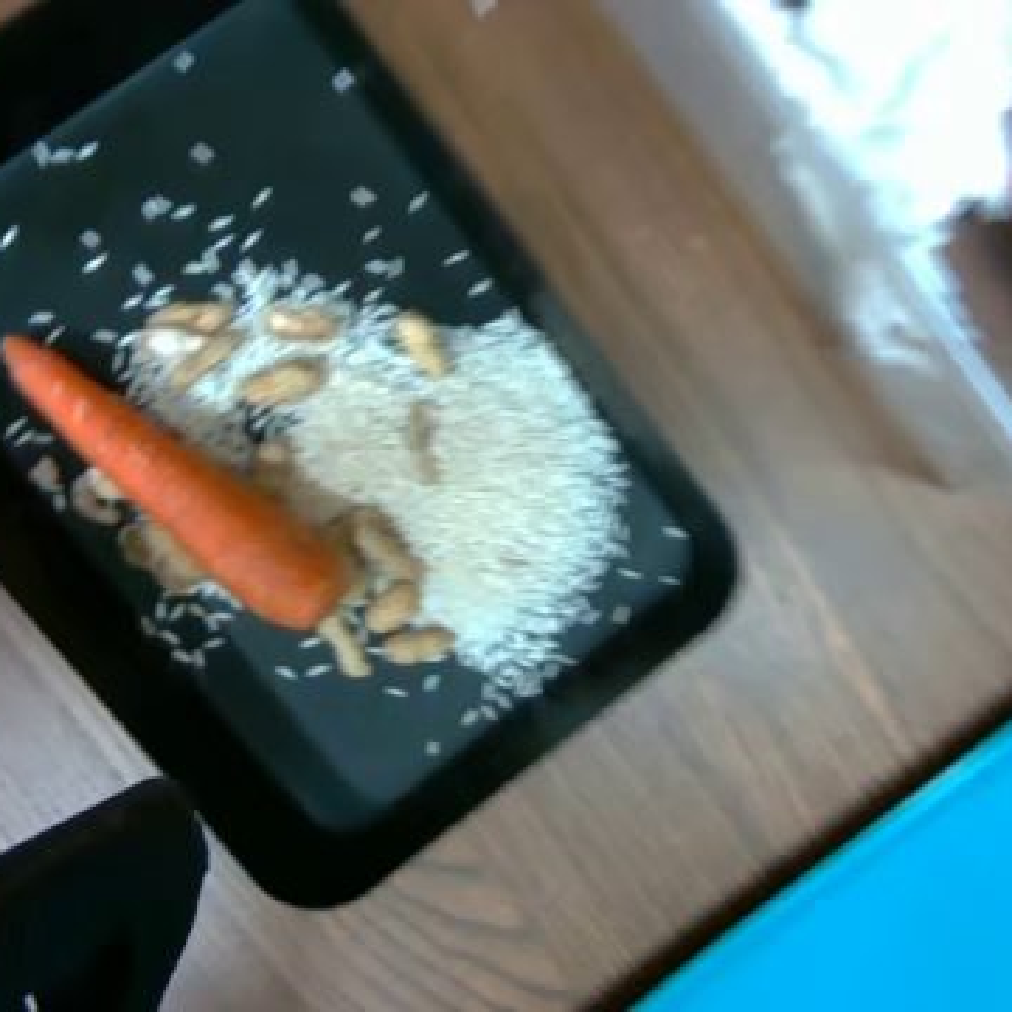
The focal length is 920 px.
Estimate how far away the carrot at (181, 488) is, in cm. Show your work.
Real size ≈ 13.7 cm
Edges: (3, 343), (331, 611)
Size in pixels = √((331 − 3)² + (611 − 343)²) = 424 px
Depth = focal length × real size ÷ size in pixels = 920 × 13.7 ÷ 424 = 29.7 cm
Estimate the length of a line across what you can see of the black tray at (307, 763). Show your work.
Real size ≈ 19.0 cm
Edges: (6, 583), (490, 212)
Size in pixels = √((490 − 6)² + (583 − 212)²) = 610 px
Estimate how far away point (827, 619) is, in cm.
34.4
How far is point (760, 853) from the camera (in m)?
0.347
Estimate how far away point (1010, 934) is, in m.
0.358
